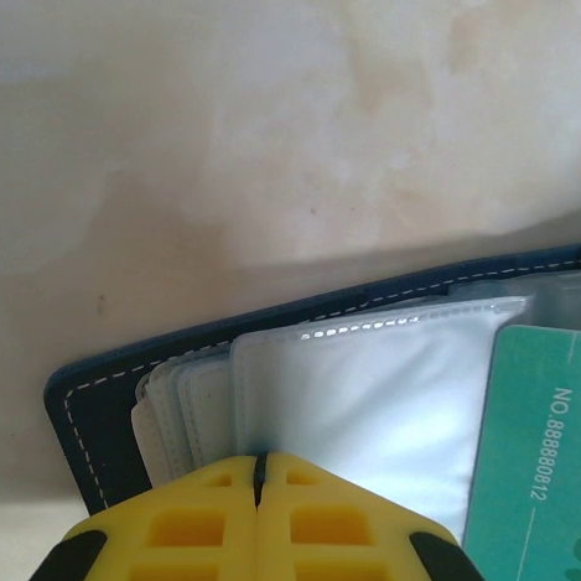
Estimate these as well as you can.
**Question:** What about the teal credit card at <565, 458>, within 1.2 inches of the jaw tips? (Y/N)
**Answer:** N

